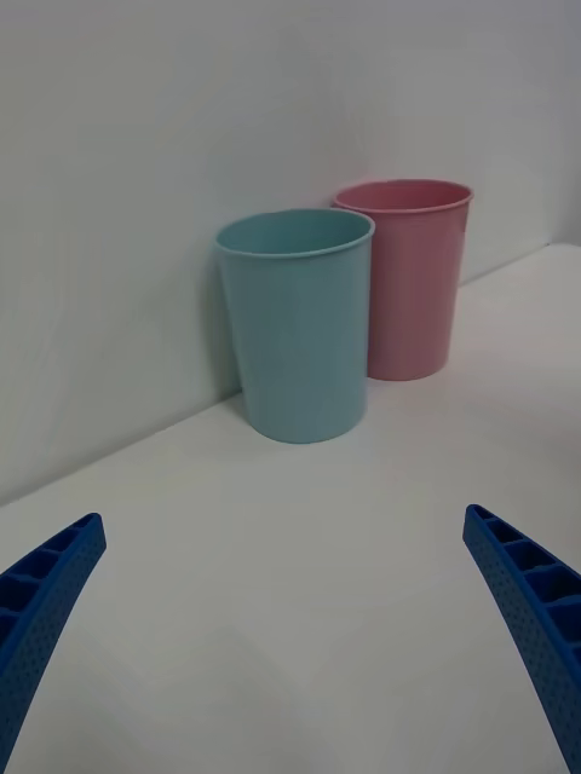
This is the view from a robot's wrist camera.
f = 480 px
Prompt: What's the light blue bin at (298, 327)'s width, in inches? No need to be exact. Write numbers in words.
Response: six inches

Prompt: Determine the length of the light blue bin at (298, 327). Measure in inches. No need to be exact. Write numbers in words.
Response: ten inches

Prompt: what is distance between the pink bin at (408, 282) and the light blue bin at (298, 327)
Measure in inches. No need to be exact. Write numbers in words.
Response: seven inches

Prompt: Depth reading at the pink bin at (408, 282), in inches? No need to be exact. Write numbers in words.
Response: twenty-two inches

